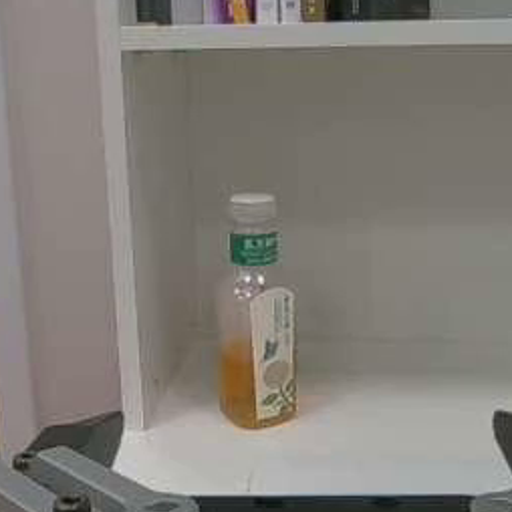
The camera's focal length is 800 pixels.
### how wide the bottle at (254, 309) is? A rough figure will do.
~6 centimeters

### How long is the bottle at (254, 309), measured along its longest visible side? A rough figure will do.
~20 centimeters

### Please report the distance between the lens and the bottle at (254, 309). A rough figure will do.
~67 centimeters

